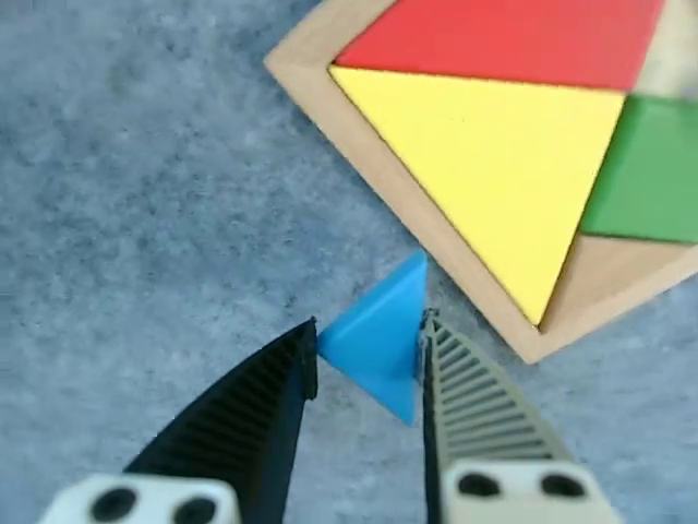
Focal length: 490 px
Tell me how far into the scene the point at (303, 393) sits, measured from the camera. [m]
Answer:
0.117 m or so.
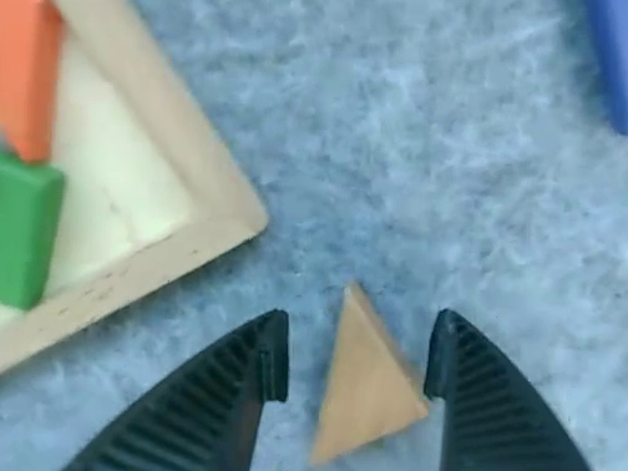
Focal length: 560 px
Tell me how far into the scene the tan triangle seen at (364, 384) sits, measured from the camera. [m]
Answer:
0.128 m or so.
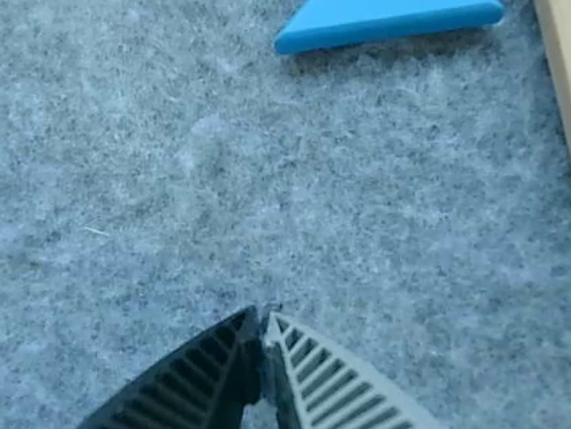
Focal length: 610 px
Tell me how far into the scene the point at (155, 216) sits, measured from the camera. [m]
Answer:
0.136 m or so.
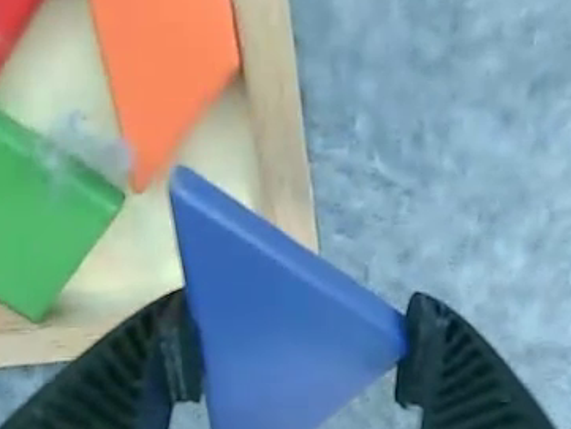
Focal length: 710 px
Tell me how far into the scene the green square seen at (7, 212) sits, measured from the camera. [m]
Answer:
0.144 m or so.
